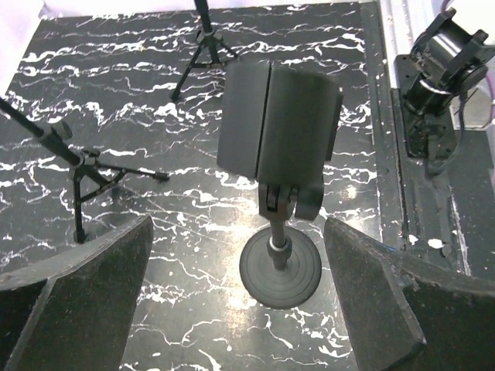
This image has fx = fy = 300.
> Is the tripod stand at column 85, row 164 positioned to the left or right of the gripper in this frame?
It's left for the tripod stand at column 85, row 164.
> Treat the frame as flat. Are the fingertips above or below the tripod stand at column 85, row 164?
The fingertips appear below the tripod stand at column 85, row 164 in the frame.
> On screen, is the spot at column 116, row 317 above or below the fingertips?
The spot at column 116, row 317 appears below the fingertips in the image.
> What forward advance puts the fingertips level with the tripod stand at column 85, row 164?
Roughly 20.2 centimeters ahead of the tips.
